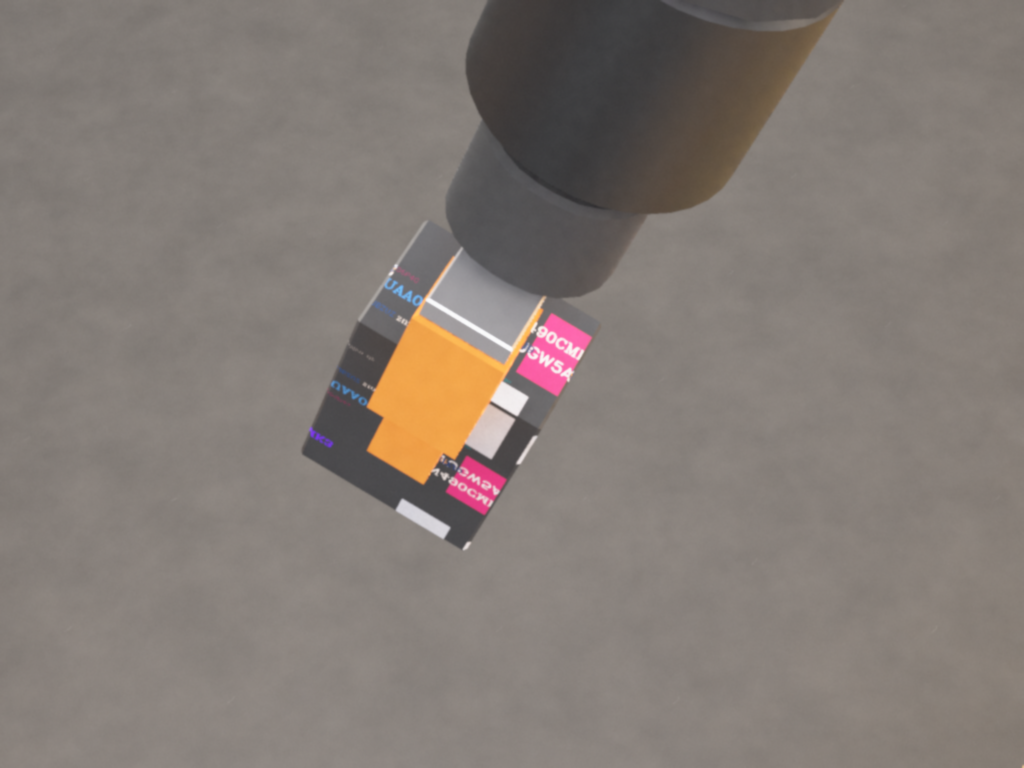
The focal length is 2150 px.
pixel (587,102) range from camera: 0.44 m.
pixel (498,502) to pixel (550,3) straight line: 1.44 m.
closer to camera (pixel (55,652) vs pixel (550,3)): Pixel (550,3).
pixel (498,502) range from camera: 1.86 m.
pixel (303,417) distance from lens: 1.93 m.
